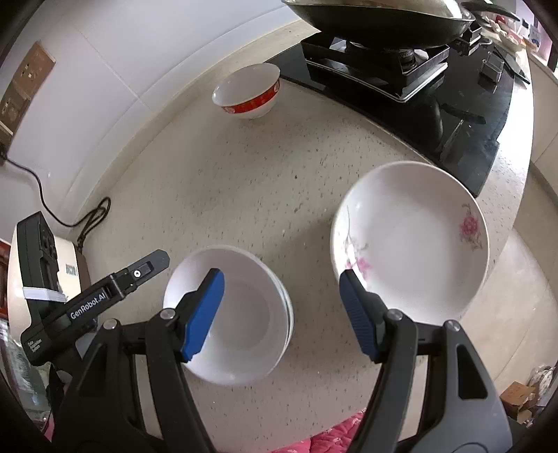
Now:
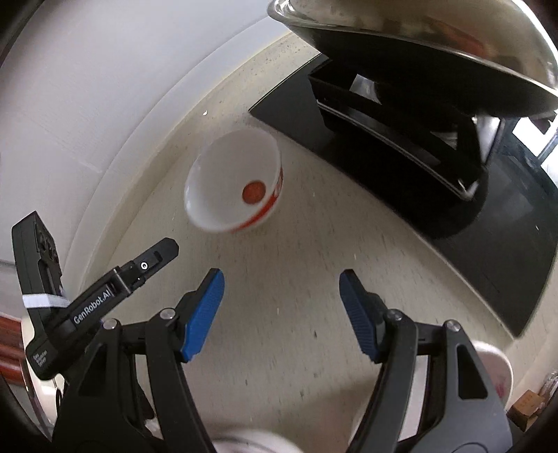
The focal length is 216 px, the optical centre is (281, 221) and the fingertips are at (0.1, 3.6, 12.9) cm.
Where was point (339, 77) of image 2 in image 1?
[322, 44]
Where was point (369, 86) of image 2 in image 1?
[343, 45]
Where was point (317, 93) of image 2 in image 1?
[306, 53]
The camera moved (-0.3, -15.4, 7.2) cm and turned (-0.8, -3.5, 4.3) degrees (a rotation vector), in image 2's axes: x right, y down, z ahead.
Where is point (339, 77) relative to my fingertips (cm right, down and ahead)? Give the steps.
In image 1: (322, 44)
Lens distortion: too large to triangulate
Depth by eye ≈ 20.8 cm
Right of the camera ≈ 6.9 cm
Down from the camera ≈ -17.2 cm
Offset = (right, down, depth) - fingertips = (6.9, -17.2, 20.8) - (0.1, 3.6, 12.9) = (6.8, -20.8, 7.9) cm
Between the fingers? no
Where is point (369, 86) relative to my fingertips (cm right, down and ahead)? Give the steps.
In image 1: (343, 45)
Lens distortion: too large to triangulate
Depth by eye ≈ 19.8 cm
Right of the camera ≈ 10.2 cm
Down from the camera ≈ -15.6 cm
Offset = (right, down, depth) - fingertips = (10.2, -15.6, 19.8) - (0.1, 3.6, 12.9) = (10.1, -19.2, 6.9) cm
Between the fingers? no
